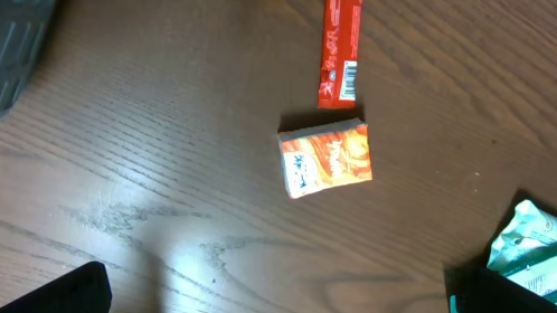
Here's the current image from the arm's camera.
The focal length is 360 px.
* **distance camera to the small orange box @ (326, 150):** 295 millimeters
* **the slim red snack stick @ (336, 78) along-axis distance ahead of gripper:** 229 millimeters
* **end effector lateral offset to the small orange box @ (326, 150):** Right: 38 millimeters
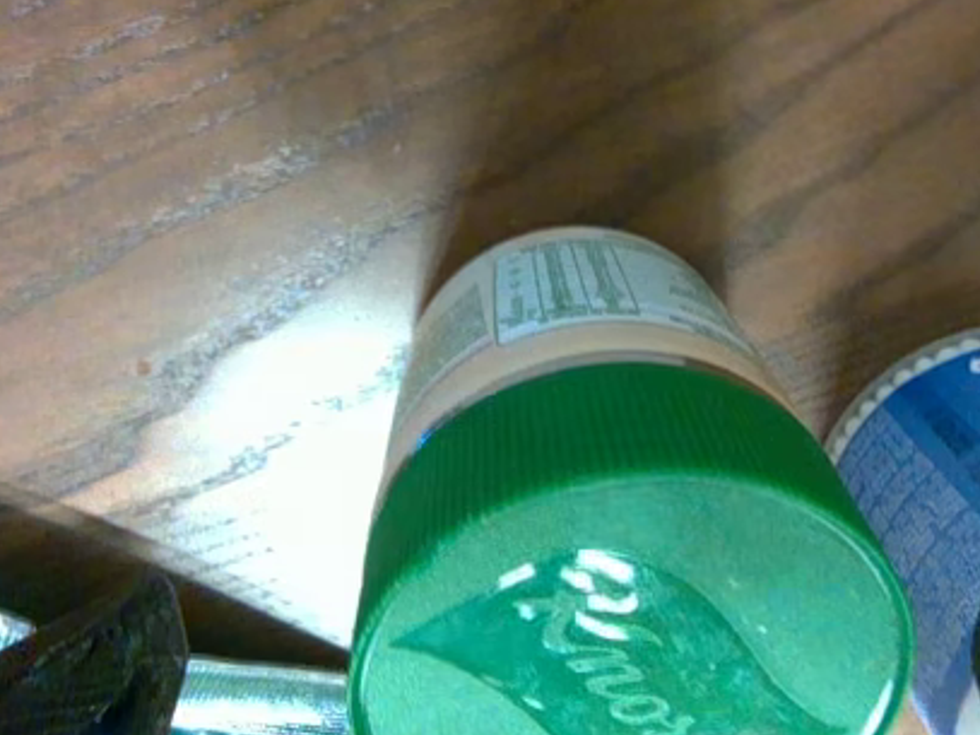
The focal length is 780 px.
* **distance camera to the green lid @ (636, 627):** 88 millimeters
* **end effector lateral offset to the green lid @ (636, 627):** Right: 8 millimeters
